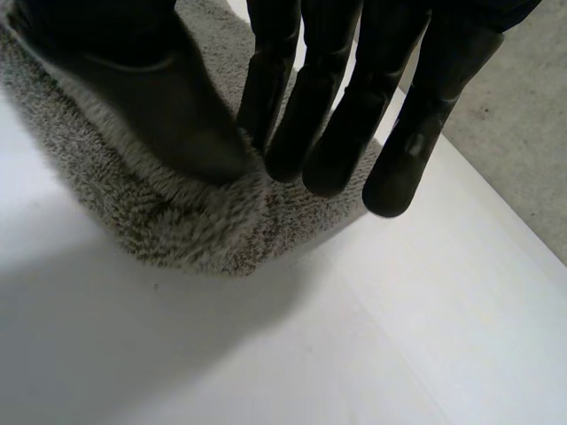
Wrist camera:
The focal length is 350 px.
Looking through the camera, the point at 483,100 is about 60 cm away.
As far as I can tell, the point at 551,53 is 53 cm from the camera.
The estimated depth of the point at 496,115 from the camera is 59 cm.
The z-distance from the camera to the point at 459,167 is 56 cm.
Relative to the camera, the point at 564,196 sits at a depth of 56 cm.
